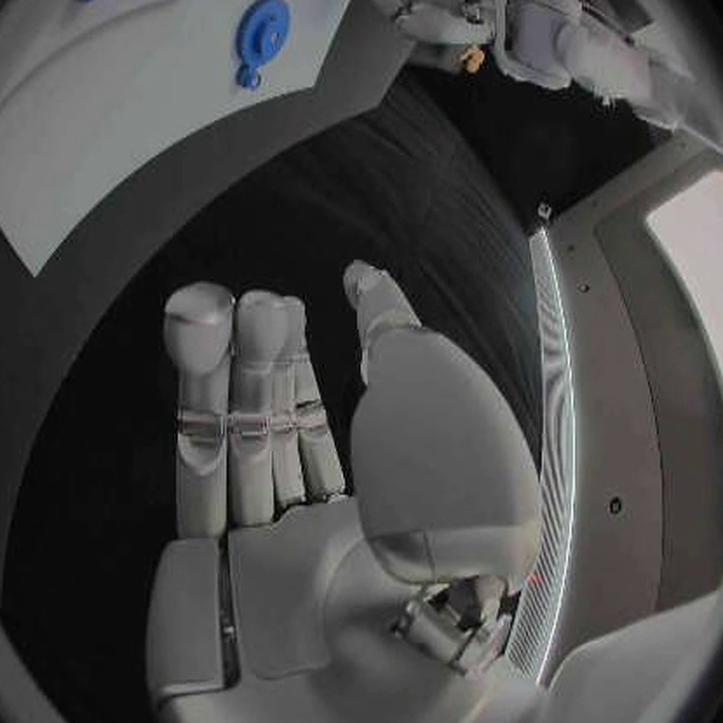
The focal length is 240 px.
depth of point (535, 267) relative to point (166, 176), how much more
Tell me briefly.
My estimate is 2078 millimetres.

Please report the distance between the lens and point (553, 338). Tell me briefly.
I'd estimate 1770 millimetres.

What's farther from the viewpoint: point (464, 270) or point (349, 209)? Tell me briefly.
Point (464, 270) sits farther back.

